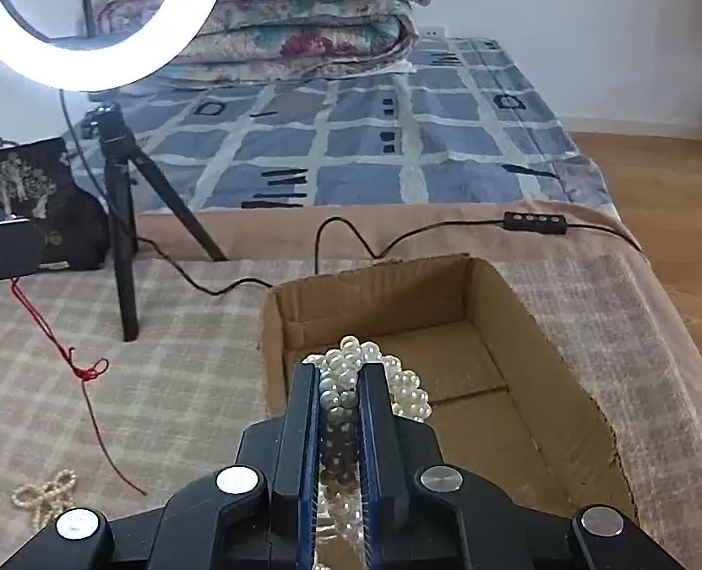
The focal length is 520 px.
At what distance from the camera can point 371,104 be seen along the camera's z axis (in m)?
0.918

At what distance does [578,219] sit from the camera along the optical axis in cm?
54.2

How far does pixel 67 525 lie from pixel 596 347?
39.7cm

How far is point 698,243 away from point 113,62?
1.220m

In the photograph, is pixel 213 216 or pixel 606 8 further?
pixel 606 8

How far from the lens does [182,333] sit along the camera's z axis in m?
0.430

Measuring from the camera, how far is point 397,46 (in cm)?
102.9

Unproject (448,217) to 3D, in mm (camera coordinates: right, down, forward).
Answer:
(106, -72, 551)

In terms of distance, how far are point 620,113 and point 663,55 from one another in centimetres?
25.8

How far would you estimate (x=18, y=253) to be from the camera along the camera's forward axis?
14.5 centimetres

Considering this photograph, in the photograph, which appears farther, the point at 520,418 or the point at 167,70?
the point at 167,70

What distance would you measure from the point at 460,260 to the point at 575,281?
13.4cm

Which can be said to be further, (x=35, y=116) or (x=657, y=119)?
(x=657, y=119)

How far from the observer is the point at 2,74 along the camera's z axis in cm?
75.7

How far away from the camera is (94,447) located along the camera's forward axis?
0.334 m

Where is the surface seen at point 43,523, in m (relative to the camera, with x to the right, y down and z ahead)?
(-0.204, 0.165, 0.279)

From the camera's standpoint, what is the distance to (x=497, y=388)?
1.172 feet

